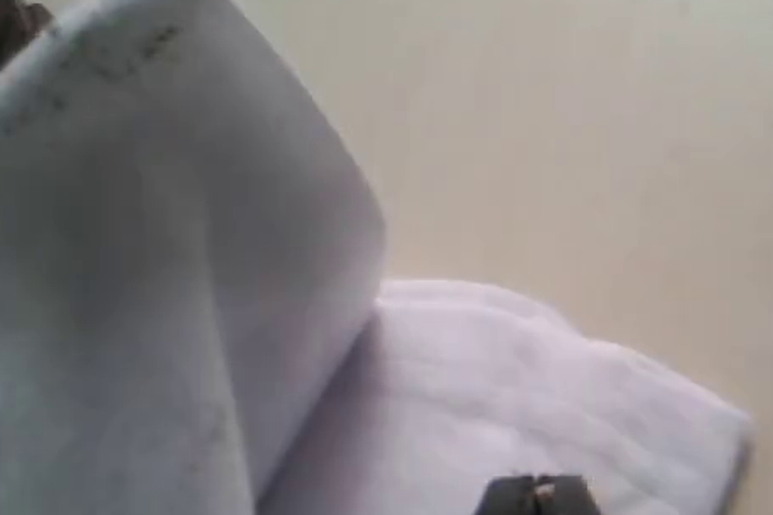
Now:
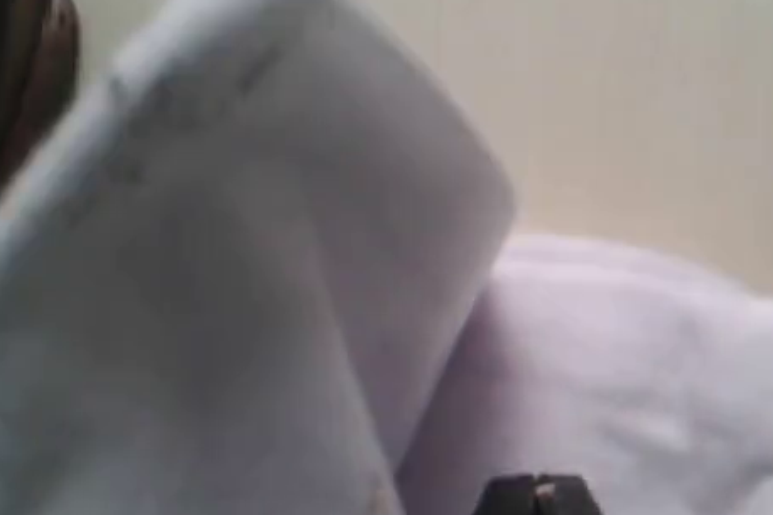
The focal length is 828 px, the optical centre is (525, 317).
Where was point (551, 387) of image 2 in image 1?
[405, 397]
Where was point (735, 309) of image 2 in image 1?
[568, 344]
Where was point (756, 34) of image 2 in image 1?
[610, 134]
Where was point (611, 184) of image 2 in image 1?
[483, 239]
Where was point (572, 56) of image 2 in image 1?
[467, 139]
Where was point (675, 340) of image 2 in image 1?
[517, 365]
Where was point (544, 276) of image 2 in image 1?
[415, 305]
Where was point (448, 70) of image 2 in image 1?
[366, 142]
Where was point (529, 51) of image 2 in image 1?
[433, 133]
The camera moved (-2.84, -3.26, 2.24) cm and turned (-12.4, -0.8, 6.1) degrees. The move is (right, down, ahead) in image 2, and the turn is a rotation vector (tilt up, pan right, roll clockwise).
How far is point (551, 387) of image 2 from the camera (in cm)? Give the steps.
Same point in image 1: (405, 397)
Lens distortion: small
With the camera's turn undone = (405, 397) rotated by (12.4, 0.8, -6.1) degrees = (416, 229)
Disparity in y = 229 - 387 = -158 px
Pixels from centre = 229 - 317 = -88 px
Depth = (focal length · move down - pixels from centre · move ahead) / disparity = (828 · (-3.26) - (-88) · 2.24) / (-158) = (-2699.28 - (-197.12)) / (-158) = -2502.16 / (-158) = 15.8 cm
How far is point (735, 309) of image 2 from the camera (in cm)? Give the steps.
Same point in image 1: (568, 344)
Lens distortion: small
With the camera's turn undone = (568, 344) rotated by (12.4, 0.8, -6.1) degrees = (573, 158)
Disparity in x = 573 - 735 = -162 px
Pixels from centre = 573 - 525 = 48 px
Depth = (focal length · move right - pixels from centre · move ahead) / disparity = (828 · (-2.84) - 48 · 2.24) / (-162) = (-2351.52 - 107.52) / (-162) = -2459.04 / (-162) = 15.2 cm
